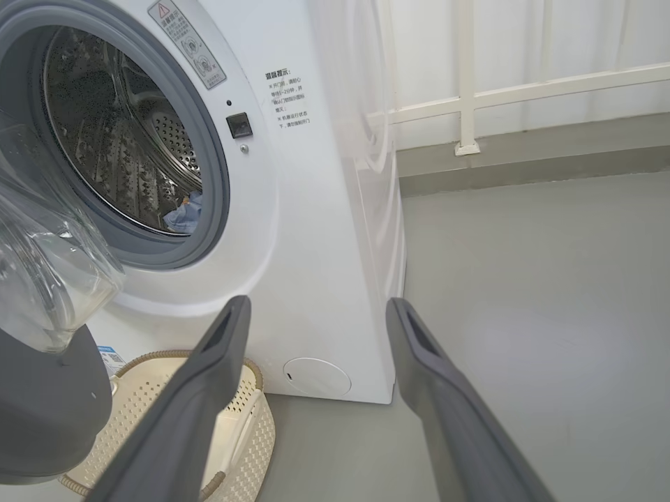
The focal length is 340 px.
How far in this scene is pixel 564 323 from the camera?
1.911 feet

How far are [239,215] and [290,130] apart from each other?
130 millimetres

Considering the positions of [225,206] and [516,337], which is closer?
[225,206]

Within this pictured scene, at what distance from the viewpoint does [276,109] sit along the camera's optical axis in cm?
28.5

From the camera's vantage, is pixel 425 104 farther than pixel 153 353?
Yes

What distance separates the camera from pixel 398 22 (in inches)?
35.35

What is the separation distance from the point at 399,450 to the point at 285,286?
0.916ft

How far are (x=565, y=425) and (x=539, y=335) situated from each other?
0.15 meters

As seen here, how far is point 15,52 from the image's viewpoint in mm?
333

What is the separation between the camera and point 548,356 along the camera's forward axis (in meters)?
0.54

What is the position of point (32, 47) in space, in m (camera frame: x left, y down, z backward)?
(0.345, -0.234, -0.349)

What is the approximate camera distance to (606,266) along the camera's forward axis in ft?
2.17

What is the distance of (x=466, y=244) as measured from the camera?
2.653ft

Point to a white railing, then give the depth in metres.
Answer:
(558, 84), 0.908 metres

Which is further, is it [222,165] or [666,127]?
[666,127]

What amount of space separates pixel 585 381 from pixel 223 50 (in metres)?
0.60

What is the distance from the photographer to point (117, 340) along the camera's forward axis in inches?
22.76

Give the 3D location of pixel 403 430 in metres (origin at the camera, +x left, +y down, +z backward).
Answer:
(-0.095, 0.254, -0.491)
